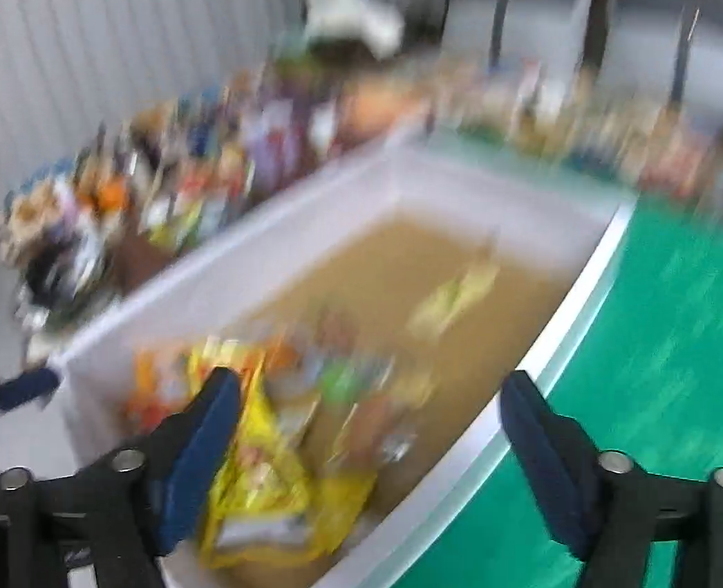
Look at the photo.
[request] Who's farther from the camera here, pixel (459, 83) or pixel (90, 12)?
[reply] Ranking pixel (459, 83) and pixel (90, 12) by depth, the farther comes out as pixel (90, 12).
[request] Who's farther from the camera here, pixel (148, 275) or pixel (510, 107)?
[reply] Ranking pixel (148, 275) and pixel (510, 107) by depth, the farther comes out as pixel (510, 107).
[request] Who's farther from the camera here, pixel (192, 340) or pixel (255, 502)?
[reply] Ranking pixel (192, 340) and pixel (255, 502) by depth, the farther comes out as pixel (192, 340).
